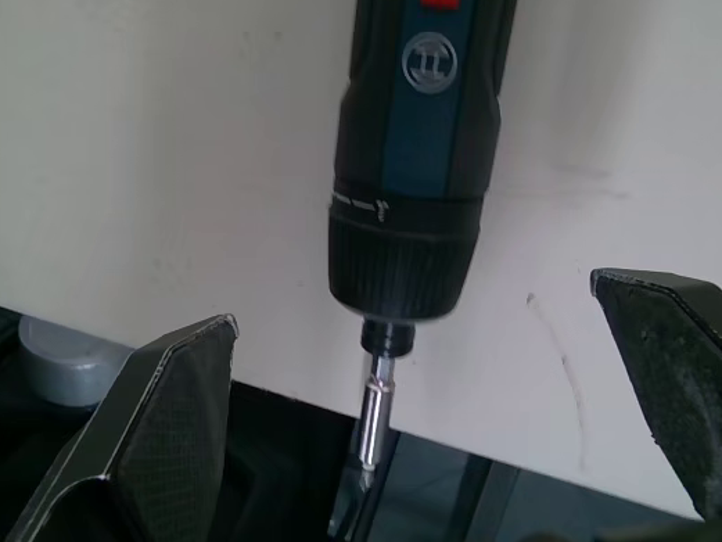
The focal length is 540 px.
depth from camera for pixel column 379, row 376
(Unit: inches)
5.6 inches
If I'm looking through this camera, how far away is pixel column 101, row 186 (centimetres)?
17.8 centimetres
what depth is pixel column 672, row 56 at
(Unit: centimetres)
12.5 centimetres
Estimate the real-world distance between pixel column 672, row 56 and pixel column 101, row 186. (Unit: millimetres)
172 millimetres
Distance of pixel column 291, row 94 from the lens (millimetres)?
154 millimetres
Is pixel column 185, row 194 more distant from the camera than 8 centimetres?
Yep
